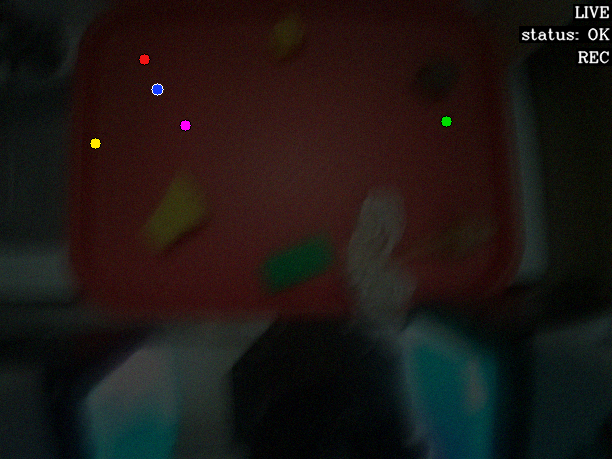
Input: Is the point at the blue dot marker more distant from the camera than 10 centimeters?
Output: Yes
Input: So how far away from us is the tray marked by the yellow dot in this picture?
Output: Maybe 29.1 centimeters.
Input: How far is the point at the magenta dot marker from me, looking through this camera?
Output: 29.4 centimeters.
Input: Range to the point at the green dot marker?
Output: I'd say 29.9 centimeters.
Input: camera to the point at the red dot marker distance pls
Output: 29.7 centimeters or so.
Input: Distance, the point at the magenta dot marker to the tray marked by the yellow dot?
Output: Roughly 9.0 centimeters in a straight line.
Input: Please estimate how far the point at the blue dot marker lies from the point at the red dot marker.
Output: Around 3.5 centimeters.
